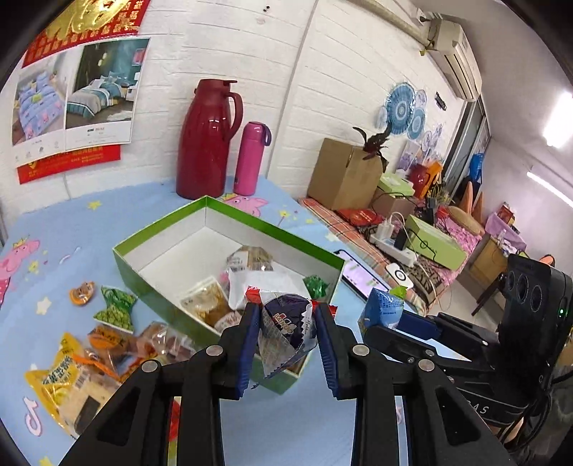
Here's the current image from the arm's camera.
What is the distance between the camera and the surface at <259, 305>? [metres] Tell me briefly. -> Along the camera's viewing axis, the surface at <259, 305> is 0.123 metres out.
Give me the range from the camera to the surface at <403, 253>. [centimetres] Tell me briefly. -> The depth of the surface at <403, 253> is 67.0 centimetres.
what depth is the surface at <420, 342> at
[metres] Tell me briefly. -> The surface at <420, 342> is at a depth of 0.121 metres.
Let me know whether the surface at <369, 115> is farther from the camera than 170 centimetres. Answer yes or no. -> No.
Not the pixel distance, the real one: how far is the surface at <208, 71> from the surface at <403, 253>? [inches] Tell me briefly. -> From the surface at <208, 71> to the surface at <403, 253> it is 31.8 inches.
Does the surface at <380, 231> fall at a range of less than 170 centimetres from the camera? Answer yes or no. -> Yes.
